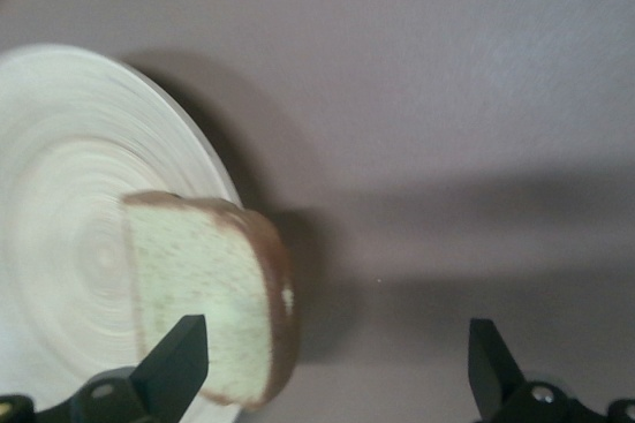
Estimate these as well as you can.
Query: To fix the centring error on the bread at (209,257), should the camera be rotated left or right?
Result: left
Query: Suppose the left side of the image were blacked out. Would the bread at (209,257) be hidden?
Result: yes
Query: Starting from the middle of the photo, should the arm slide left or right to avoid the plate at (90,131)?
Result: right
